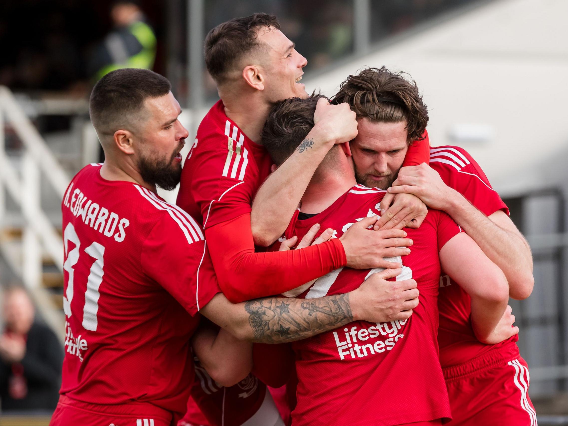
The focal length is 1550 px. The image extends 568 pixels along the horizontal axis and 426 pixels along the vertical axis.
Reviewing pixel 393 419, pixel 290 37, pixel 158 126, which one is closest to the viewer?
pixel 393 419

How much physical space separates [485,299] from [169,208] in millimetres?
1413

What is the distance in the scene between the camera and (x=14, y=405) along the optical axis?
15.6 meters

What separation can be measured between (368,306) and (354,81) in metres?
1.19

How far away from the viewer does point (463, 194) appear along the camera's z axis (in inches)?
265

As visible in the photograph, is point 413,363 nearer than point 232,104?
Yes

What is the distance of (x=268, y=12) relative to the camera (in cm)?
1872

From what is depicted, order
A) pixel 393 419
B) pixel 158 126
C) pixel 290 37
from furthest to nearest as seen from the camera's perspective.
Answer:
pixel 290 37 → pixel 158 126 → pixel 393 419

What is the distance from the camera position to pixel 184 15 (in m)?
19.6

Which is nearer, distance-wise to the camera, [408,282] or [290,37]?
[408,282]

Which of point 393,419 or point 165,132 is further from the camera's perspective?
point 165,132

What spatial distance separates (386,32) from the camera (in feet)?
66.2

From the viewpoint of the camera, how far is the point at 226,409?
7.77m

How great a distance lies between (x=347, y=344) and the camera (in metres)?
6.12

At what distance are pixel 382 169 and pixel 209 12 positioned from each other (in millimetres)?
12953

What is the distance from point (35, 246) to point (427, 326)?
42.8 feet

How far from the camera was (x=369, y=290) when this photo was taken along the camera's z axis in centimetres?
607

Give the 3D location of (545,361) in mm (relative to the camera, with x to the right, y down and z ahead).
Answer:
(2933, 1659, 17337)

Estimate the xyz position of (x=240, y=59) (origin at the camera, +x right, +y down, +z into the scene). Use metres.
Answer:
(-0.20, -0.69, 7.00)

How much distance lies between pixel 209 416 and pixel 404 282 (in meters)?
2.13

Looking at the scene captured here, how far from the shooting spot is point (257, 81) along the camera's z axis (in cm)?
698

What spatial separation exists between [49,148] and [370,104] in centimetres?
1782

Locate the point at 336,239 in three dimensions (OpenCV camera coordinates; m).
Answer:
(0.21, 0.11, 6.16)
